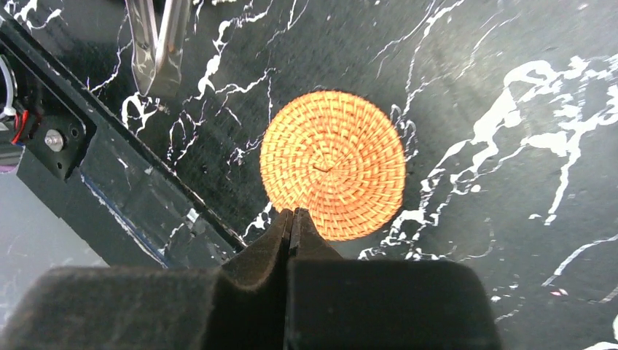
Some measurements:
1. 16 cm — is the round woven coaster at (332, 165) closer than that to the camera?
nope
2. At what distance from the camera does the spot at (576, 176) appear?
17.0 cm
3. how far between the spot at (519, 287) and the round woven coaster at (332, 165)
13.8 cm
4. Does the spot at (224, 94) appear closer to the camera than the spot at (529, 157) in this picture?
nope
5. How much distance lies between the spot at (401, 41) and the spot at (383, 129), point to point?
5.1 cm
6. How far from the camera would you say the spot at (401, 41) is?
18.2 cm
7. How far is the spot at (519, 287) from me, looking through this camera?
19.2 cm
